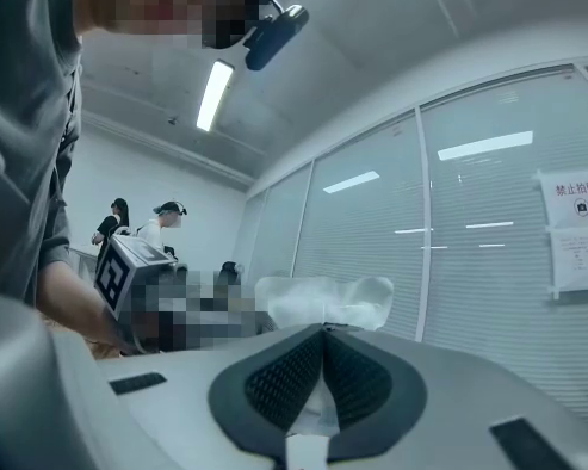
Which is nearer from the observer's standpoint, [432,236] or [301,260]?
[432,236]

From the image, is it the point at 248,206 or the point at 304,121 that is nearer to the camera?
the point at 304,121

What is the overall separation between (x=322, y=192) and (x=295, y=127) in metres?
1.610

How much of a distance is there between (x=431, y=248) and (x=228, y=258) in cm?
336.2

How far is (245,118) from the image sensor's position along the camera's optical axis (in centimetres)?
276.3

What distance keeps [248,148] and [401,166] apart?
272.2 centimetres

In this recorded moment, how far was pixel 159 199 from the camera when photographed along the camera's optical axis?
9.880ft

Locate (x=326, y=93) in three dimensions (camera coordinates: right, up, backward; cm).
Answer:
(36.5, 184.6, -196.3)

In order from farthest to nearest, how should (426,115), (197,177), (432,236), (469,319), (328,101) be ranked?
1. (197,177)
2. (328,101)
3. (426,115)
4. (432,236)
5. (469,319)

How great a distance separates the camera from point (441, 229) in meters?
0.663

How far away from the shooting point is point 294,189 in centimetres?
202.7

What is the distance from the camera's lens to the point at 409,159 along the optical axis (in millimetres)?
886

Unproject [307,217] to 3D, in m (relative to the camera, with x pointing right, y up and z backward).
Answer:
(0.118, 0.159, -1.639)

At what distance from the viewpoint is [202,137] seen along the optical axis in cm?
309.6

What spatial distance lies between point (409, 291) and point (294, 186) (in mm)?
1649

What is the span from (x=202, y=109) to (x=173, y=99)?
1515mm

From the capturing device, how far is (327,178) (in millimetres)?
1534

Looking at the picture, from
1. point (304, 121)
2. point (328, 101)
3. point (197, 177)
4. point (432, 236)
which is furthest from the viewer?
point (197, 177)

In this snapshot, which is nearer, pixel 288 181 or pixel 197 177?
pixel 288 181

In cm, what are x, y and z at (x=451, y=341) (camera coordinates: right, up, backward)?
(62.8, -44.9, -50.6)

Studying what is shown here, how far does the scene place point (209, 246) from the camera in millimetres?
3305

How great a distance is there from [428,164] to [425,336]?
88.3 cm

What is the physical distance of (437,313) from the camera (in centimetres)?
59.4
